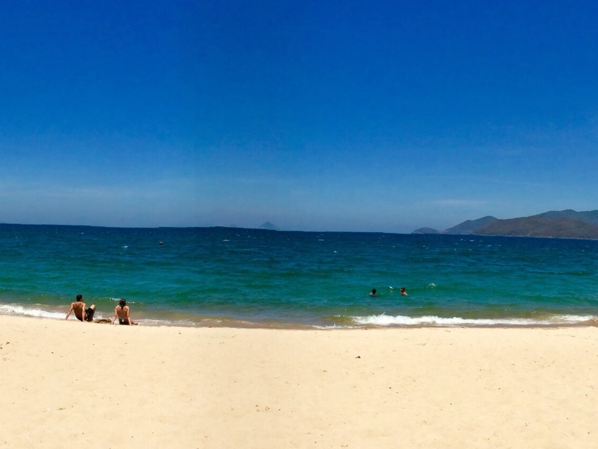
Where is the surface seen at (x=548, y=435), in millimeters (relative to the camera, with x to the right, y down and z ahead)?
(2892, 2470, 7407)

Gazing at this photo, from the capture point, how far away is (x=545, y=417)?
8.07m

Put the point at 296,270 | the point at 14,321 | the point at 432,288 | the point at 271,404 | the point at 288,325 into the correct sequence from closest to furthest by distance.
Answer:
the point at 271,404 → the point at 14,321 → the point at 288,325 → the point at 432,288 → the point at 296,270

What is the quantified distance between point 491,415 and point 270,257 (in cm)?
4535

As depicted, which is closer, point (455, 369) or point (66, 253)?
point (455, 369)

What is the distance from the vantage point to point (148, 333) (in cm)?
1359

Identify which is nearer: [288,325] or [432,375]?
[432,375]

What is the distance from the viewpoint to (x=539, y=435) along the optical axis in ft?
24.3

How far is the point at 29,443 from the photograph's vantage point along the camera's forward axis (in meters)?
6.49

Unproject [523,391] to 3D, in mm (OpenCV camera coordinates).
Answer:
(3273, 2449, 9274)

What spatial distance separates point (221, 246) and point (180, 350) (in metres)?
59.0

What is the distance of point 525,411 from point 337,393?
2.50m

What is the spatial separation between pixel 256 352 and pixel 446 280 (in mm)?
24054

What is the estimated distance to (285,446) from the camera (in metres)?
6.92

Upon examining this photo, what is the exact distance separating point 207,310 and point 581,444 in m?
15.5

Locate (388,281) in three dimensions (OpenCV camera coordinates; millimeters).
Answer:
(4786, 3099, 33517)

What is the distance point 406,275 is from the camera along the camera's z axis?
38.0m

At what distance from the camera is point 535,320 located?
21.5 metres

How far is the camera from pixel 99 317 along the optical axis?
68.1 feet

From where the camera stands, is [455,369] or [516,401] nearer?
[516,401]

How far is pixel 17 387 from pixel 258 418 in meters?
3.53

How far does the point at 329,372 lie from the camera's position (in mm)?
10255

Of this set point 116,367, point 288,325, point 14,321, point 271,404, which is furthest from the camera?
point 288,325
